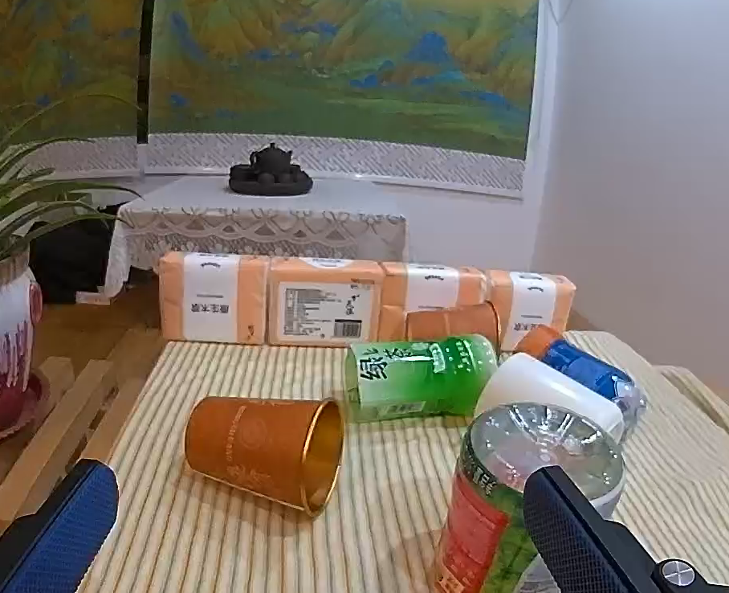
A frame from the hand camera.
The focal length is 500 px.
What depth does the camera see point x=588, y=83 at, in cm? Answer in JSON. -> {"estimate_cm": 154.0}
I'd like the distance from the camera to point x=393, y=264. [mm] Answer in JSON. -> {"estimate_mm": 517}
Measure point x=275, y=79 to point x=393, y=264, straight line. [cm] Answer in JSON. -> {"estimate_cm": 142.1}
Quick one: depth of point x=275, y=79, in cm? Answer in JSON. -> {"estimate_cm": 166.5}
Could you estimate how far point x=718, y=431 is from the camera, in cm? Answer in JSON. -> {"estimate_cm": 40.8}
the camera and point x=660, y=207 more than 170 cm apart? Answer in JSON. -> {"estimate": false}
